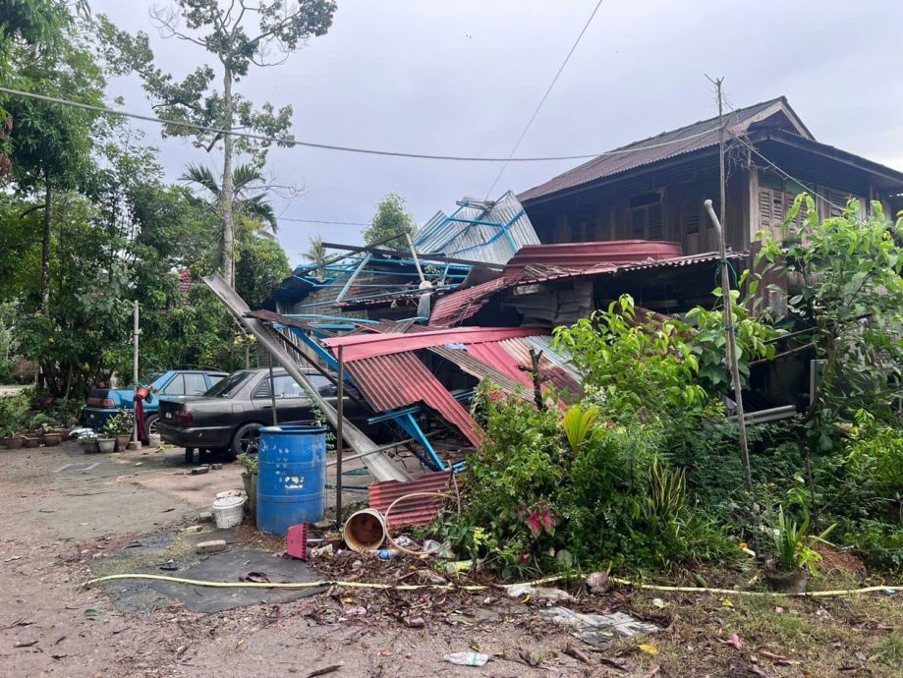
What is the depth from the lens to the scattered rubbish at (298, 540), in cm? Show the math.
Opposite edges: (298, 523), (298, 560)
Actual size across the view ≈ 29.2 cm
Size in the image = 560 - 523 = 37 px
Focal length ≈ 600 px
Distance from the camera = focal length × actual size / size in the image = 600 × 29.2 / 37 = 473.5 cm
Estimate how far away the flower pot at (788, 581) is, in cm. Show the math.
Opposite edges: (765, 580), (807, 582)
Actual size across the view ≈ 29.6 cm
Size in the image = √((807 - 765)² + (582 - 580)²) = 42 px
Distance from the camera = focal length × actual size / size in the image = 600 × 29.6 / 42 = 422.9 cm
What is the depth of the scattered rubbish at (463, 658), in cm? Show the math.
Opposite edges: (442, 658), (489, 658)
Actual size across the view ≈ 26.1 cm
Size in the image = 489 - 442 = 47 px
Distance from the camera = focal length × actual size / size in the image = 600 × 26.1 / 47 = 333.2 cm
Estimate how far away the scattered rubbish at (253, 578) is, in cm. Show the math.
Opposite edges: (239, 579), (270, 581)
Actual size across the view ≈ 23.6 cm
Size in the image = √((270 - 239)² + (581 - 579)²) = 31 px
Distance from the camera = focal length × actual size / size in the image = 600 × 23.6 / 31 = 456.8 cm
